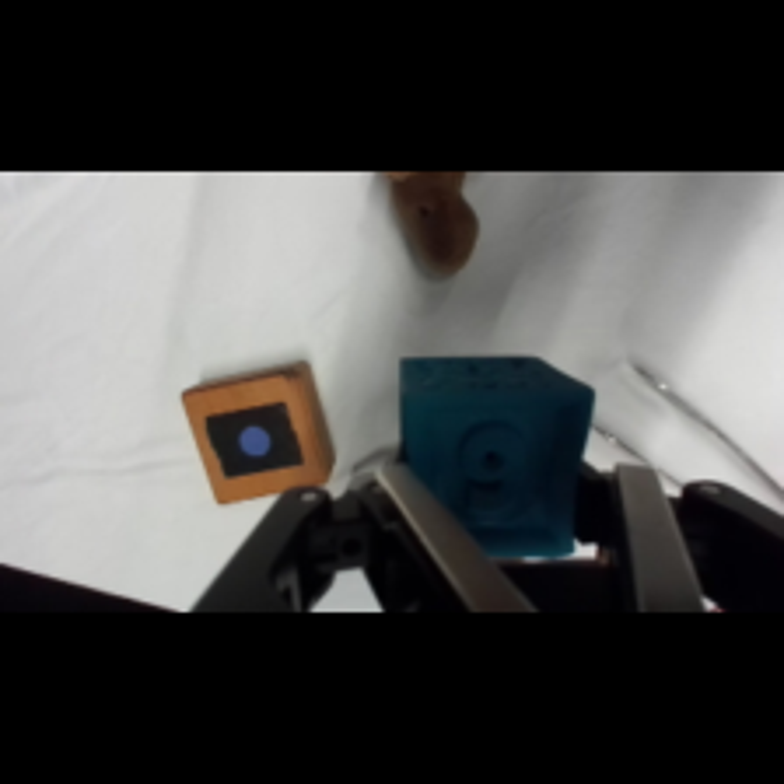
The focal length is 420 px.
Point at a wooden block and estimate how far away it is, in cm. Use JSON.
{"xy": [264, 435], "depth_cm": 30.3}
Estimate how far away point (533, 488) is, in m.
0.13
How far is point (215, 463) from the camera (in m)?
0.31
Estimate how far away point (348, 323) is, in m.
0.32
